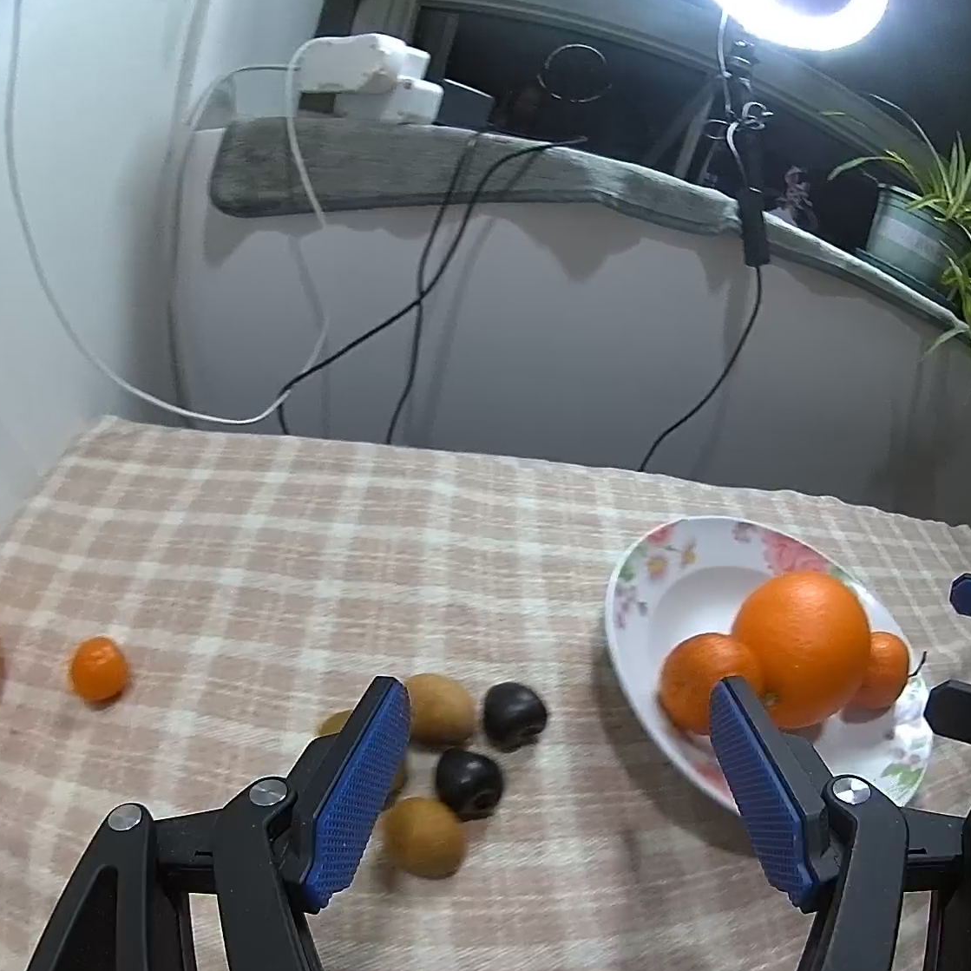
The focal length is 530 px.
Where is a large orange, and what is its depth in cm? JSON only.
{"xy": [803, 625], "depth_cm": 19.2}
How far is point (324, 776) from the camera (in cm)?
7.8
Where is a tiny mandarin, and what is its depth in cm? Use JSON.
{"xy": [702, 659], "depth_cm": 18.1}
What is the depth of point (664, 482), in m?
0.367
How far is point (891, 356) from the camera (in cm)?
48.3
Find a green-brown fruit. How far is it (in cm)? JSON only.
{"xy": [423, 836], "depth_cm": 14.3}
